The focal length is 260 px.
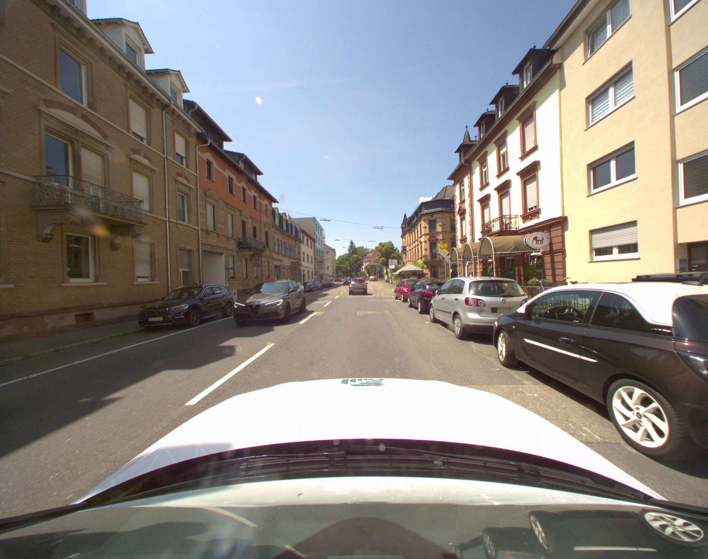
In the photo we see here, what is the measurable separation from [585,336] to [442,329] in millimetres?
5007

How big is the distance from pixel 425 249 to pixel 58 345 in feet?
126

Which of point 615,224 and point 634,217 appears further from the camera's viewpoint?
point 615,224

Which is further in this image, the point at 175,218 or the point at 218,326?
the point at 175,218

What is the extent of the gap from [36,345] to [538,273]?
20.0 metres

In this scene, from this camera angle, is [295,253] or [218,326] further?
[295,253]

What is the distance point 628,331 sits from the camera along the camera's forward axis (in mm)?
2551

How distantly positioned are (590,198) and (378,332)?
1073 cm

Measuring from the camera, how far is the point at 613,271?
33.1 ft

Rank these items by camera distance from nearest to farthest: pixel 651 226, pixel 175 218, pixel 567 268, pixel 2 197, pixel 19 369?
pixel 19 369 → pixel 2 197 → pixel 651 226 → pixel 567 268 → pixel 175 218

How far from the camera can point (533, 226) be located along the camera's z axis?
47.1 ft

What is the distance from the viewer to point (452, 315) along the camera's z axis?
705 centimetres

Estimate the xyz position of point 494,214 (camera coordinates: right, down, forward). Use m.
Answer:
(9.60, -4.40, 18.73)

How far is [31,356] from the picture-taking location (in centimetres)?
653

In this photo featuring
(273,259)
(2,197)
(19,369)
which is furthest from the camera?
(273,259)

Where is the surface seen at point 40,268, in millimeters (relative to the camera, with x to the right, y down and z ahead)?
(-10115, -297, 8418)

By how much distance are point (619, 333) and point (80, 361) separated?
9.28 meters

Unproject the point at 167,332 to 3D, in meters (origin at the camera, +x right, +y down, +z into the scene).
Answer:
(-6.65, 1.86, 9.19)

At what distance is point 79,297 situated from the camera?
958 cm

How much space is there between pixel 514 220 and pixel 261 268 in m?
22.6

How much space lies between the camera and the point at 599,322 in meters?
2.90

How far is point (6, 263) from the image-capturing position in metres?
7.63

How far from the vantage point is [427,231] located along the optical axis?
40.4 metres
